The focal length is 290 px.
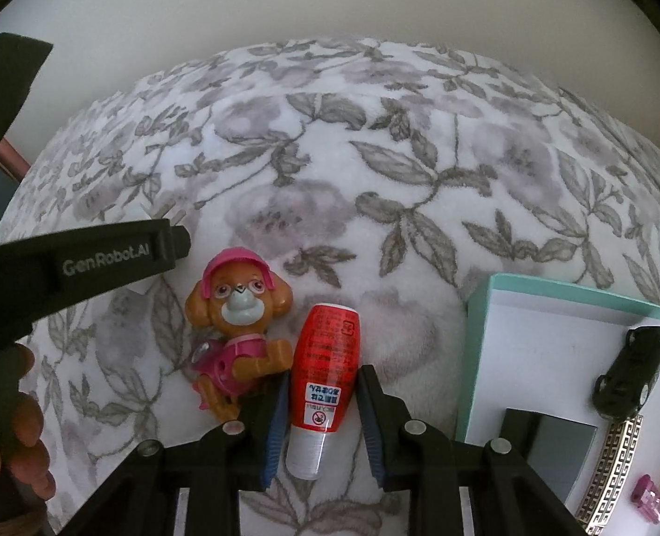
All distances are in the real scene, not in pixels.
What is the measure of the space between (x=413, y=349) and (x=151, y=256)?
113 mm

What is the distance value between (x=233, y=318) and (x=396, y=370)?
74 mm

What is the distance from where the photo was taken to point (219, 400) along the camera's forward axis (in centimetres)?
10.5

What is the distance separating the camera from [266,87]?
23.5 cm

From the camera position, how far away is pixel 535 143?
15.5cm

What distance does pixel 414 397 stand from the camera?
11.4cm

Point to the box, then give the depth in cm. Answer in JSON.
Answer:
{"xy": [544, 357], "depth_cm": 10.8}

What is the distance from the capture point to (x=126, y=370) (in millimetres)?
136

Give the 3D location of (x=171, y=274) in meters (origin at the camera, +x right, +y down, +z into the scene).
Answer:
(-0.097, 0.002, 0.159)

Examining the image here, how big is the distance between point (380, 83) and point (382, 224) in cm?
15.4

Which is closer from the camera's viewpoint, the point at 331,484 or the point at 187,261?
the point at 331,484

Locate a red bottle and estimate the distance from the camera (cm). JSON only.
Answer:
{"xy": [325, 371], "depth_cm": 10.5}

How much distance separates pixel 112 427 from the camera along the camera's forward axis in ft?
0.396

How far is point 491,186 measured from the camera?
0.508 feet

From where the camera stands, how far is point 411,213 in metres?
0.153

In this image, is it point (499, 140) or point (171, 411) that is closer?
point (171, 411)

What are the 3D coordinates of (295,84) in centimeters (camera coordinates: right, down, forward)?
(-3.0, -17.3, 22.9)

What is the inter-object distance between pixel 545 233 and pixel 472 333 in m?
0.091

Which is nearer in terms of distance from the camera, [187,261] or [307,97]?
[187,261]
